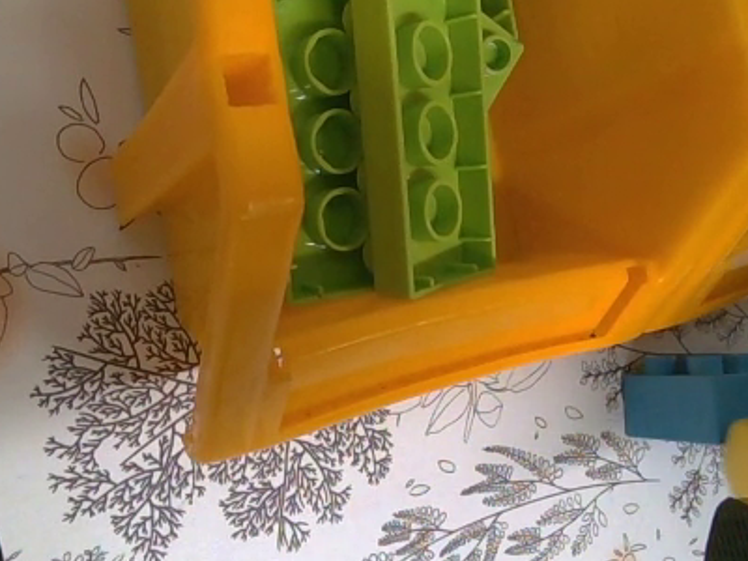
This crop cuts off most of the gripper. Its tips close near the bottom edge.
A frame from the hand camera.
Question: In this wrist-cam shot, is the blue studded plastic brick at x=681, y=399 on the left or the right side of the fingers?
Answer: right

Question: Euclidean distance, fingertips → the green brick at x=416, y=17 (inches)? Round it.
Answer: ~4 inches

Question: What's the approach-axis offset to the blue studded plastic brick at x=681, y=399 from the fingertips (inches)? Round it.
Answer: ~4 inches

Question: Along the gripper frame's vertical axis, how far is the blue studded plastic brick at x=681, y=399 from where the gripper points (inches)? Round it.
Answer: down: 2 inches

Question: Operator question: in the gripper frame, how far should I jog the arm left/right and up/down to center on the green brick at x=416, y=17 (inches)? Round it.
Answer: right: 1 inch and up: 2 inches

